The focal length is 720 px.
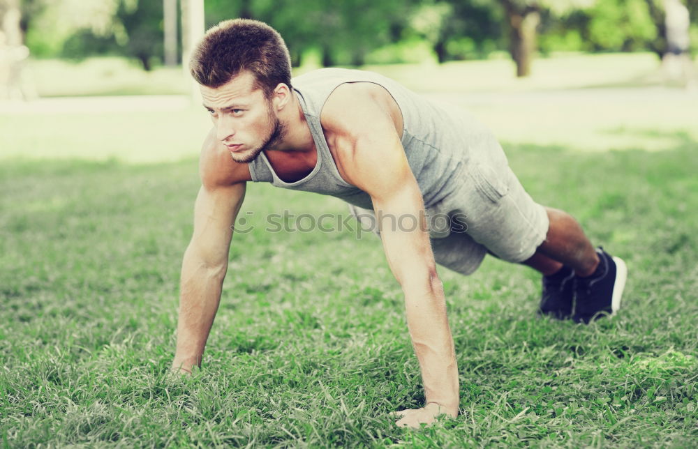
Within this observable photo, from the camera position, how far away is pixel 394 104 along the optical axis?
8.70 feet

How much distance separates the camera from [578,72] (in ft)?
90.3

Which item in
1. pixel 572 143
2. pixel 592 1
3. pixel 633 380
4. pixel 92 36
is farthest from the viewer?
pixel 92 36

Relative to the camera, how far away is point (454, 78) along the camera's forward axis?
26.4 m

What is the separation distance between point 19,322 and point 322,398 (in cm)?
197

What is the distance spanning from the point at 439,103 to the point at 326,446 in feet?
5.13

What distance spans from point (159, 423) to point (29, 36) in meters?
47.1

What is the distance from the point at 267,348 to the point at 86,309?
127cm

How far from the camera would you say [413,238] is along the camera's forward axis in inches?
97.3

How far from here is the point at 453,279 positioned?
14.4ft

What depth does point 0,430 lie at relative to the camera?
250 centimetres

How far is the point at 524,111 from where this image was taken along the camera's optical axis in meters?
13.4

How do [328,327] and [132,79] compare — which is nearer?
[328,327]

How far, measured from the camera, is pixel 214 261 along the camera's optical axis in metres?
2.96

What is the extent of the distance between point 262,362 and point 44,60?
45786 mm

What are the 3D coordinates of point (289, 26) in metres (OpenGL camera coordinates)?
(-2.29, 7.59, -27.45)

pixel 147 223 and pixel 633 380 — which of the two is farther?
pixel 147 223

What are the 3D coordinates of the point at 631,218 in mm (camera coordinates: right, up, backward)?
(2222, 47, -5629)

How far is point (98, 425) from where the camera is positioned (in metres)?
2.52

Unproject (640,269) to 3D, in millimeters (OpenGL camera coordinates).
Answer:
(1787, -276, -4387)

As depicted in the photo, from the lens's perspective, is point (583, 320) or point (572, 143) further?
point (572, 143)

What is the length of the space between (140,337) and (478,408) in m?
1.72

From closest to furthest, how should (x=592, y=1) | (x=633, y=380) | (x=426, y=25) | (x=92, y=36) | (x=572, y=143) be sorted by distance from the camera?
1. (x=633, y=380)
2. (x=572, y=143)
3. (x=592, y=1)
4. (x=426, y=25)
5. (x=92, y=36)
